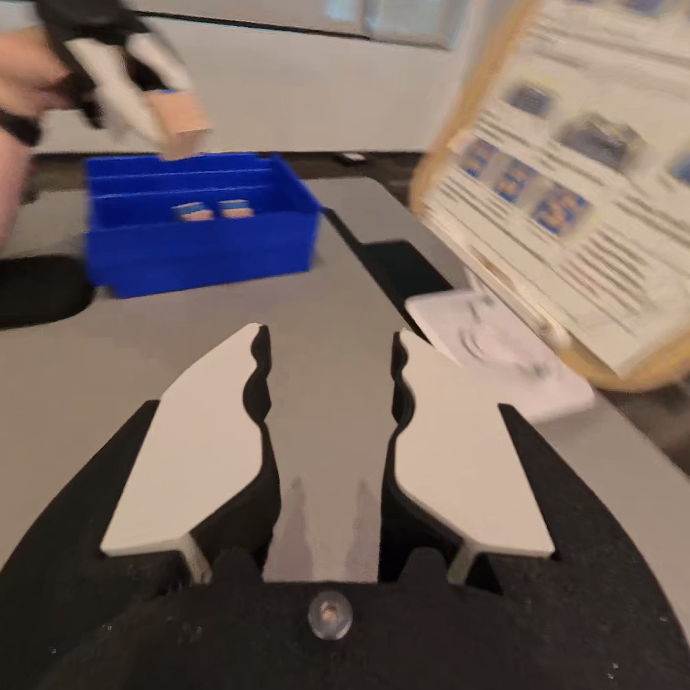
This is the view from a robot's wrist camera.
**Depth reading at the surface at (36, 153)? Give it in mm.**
About 2296 millimeters from the camera.

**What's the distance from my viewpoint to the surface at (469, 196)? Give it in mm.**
Roughly 401 millimeters from the viewpoint.

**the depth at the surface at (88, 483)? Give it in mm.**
The surface at (88, 483) sits about 67 millimeters away.

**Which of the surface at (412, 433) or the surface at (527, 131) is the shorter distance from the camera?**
That would be the surface at (412, 433).

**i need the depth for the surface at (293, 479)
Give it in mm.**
Somewhere near 328 millimeters.

